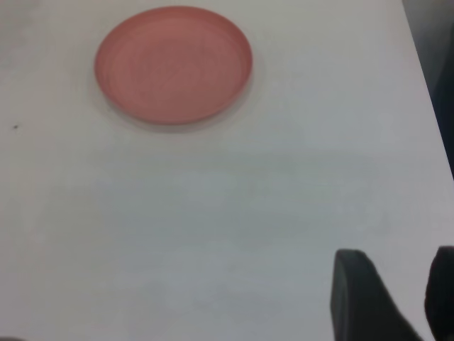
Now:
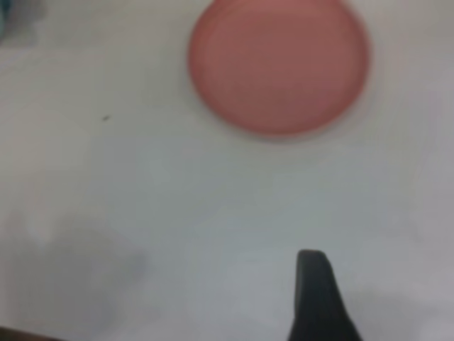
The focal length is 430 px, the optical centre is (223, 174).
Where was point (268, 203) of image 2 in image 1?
[169, 181]
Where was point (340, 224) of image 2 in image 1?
[233, 191]
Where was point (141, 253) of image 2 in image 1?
[46, 238]
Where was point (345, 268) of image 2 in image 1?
[241, 224]
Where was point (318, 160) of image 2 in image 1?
[210, 144]
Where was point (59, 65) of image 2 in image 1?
out of view
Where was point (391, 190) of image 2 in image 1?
[272, 160]
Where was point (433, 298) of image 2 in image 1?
[318, 238]
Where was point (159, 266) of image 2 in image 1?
[64, 248]
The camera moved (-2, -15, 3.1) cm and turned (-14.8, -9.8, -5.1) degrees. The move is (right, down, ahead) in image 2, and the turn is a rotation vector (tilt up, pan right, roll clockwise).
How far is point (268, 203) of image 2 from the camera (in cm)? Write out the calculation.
In image 1: (169, 181)
Lens distortion: small
Corrected for the turn = (169, 181) rotated by (14.8, 9.8, 5.1) degrees = (247, 66)
Parallax in y = 66 - 203 = -137 px
Pixels from centre = 66 - 174 = -108 px
Depth = (focal length * move down - pixels from centre * move ahead) / parallax = (430 * (-15) - (-108) * 3.1) / (-137) = (-6450 - (-334.8)) / (-137) = -6115.2 / (-137) = 44.6 cm
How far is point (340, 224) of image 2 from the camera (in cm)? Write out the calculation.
In image 1: (233, 191)
Lens distortion: small
Corrected for the turn = (233, 191) rotated by (14.8, 9.8, 5.1) degrees = (313, 82)
Parallax in y = 82 - 224 = -142 px
Pixels from centre = 82 - 174 = -92 px
Depth = (focal length * move down - pixels from centre * move ahead) / parallax = (430 * (-15) - (-92) * 3.1) / (-142) = (-6450 - (-285.2)) / (-142) = -6164.8 / (-142) = 43.4 cm
